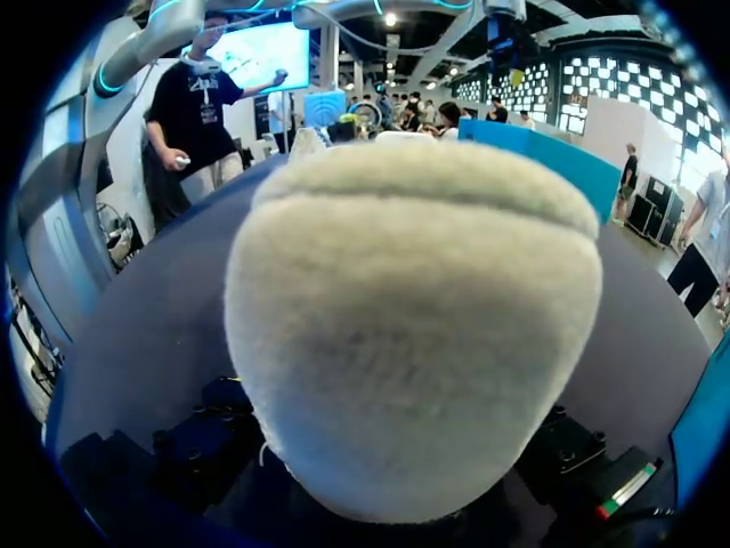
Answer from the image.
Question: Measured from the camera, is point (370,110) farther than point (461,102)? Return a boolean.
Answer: False

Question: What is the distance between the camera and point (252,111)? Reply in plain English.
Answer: Approximately 325.8 cm.

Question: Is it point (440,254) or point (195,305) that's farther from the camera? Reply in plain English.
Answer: Point (195,305), it's more distant.

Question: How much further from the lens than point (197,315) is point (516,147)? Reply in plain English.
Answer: The gap is 16.1 cm.

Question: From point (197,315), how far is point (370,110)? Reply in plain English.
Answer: 326.5 cm or so.

